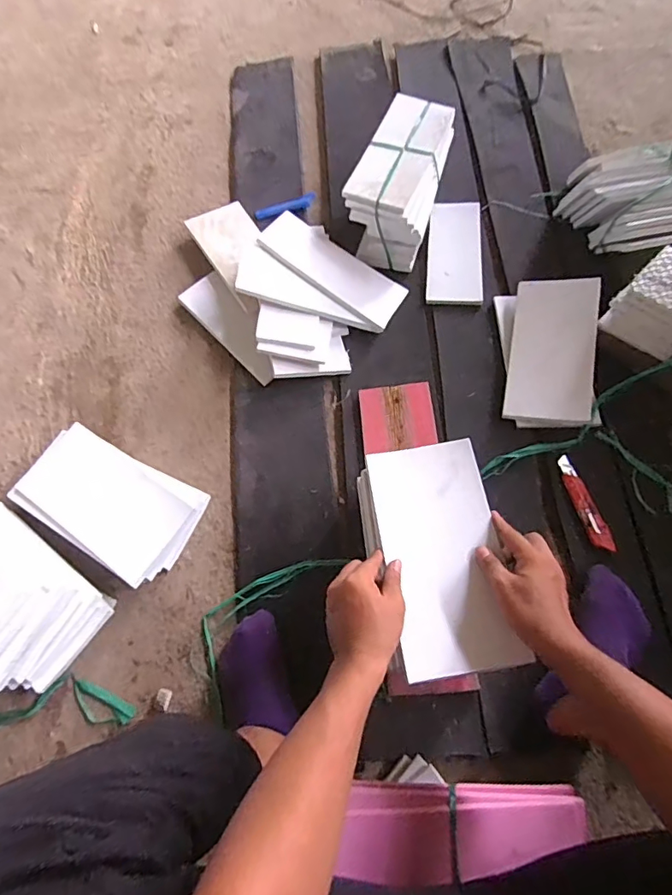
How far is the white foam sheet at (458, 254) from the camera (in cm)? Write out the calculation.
Opposite edges: (454, 203), (454, 305)
Physical size parallel to the image plane ≈ 20.5 cm
Apparent size = 305 − 203 = 102 px
Focal length ≈ 500 px
Distance from the camera = focal length × physical size ÷ apparent size = 500 × 20.5 ÷ 102 = 100.5 cm
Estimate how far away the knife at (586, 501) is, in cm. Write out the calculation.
Opposite edges: (561, 455), (610, 552)
Physical size parallel to the image plane ≈ 17.3 cm
Apparent size = √((610 − 561)² + (552 − 455)²) = 109 px
Distance from the camera = focal length × physical size ÷ apparent size = 500 × 17.3 ÷ 109 = 79.4 cm
